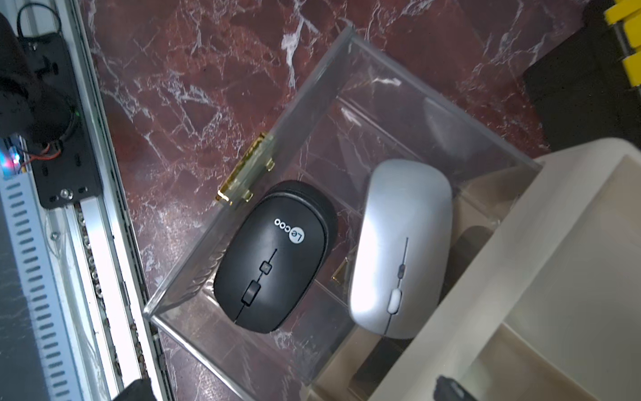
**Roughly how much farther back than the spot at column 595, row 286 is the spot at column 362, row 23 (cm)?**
26.3 cm

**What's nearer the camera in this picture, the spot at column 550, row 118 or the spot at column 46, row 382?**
The spot at column 46, row 382

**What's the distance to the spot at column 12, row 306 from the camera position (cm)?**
32.3 cm

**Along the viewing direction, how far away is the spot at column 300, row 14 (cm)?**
40.9 cm

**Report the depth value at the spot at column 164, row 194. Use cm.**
36.3 cm

